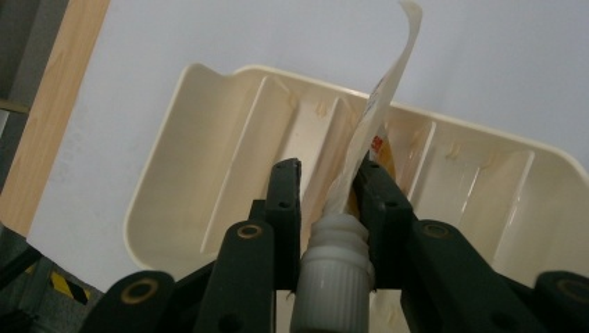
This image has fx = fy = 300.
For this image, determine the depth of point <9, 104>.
Roughly 108.0cm
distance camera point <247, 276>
Roughly 5.9cm
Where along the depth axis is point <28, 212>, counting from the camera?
Roughly 33.8cm
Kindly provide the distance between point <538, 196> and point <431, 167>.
Roughly 6.5cm
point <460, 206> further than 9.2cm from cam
Yes
